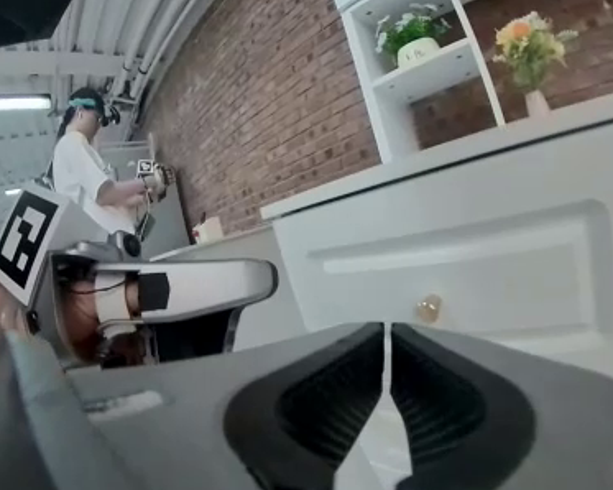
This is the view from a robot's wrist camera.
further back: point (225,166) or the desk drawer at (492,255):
Point (225,166)
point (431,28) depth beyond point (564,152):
324 mm
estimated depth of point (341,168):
1031 mm
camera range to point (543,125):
96 mm
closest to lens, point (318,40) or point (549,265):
Point (549,265)
